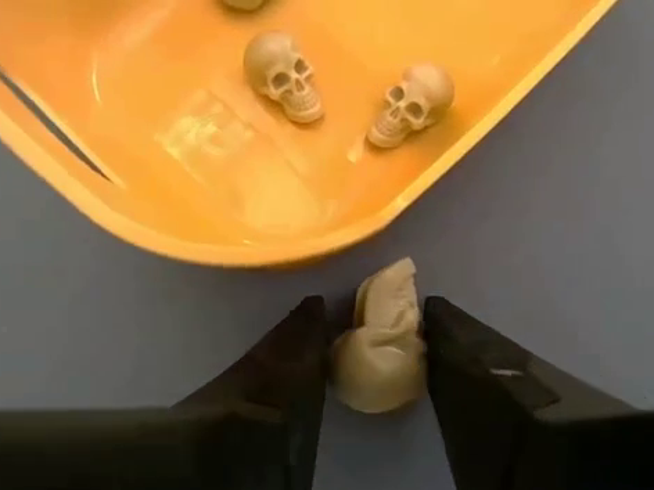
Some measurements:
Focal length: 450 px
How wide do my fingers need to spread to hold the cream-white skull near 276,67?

Roughly 1.3 cm

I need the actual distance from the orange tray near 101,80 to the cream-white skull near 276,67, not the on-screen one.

Roughly 4.4 cm

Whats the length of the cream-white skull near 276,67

Roughly 2.4 cm

